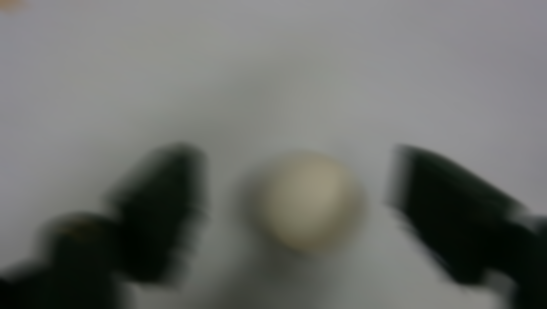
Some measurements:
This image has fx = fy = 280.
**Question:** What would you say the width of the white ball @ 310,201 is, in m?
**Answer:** 0.038 m.

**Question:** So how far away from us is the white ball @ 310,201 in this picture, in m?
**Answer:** 0.099 m.

